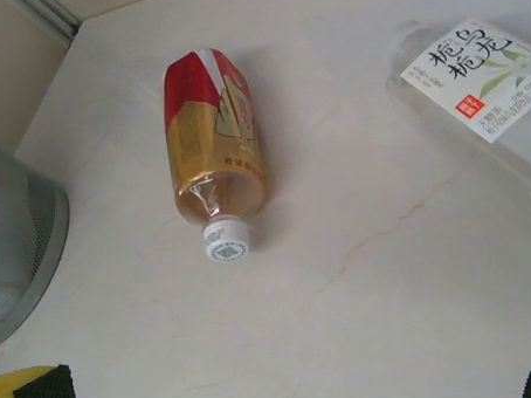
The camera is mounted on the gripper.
1. State which side of the image the bottle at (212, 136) should be moved toward to align with the gripper.
right
2. Tell me: right or left, which direction moves the gripper toward the white label?
right
3. Does a 20 centimeters forward stroke of the gripper carry the fingertips past the bottle?
No
4. For the bottle to reach the white label, which vertical direction in the image does it need to move?
up
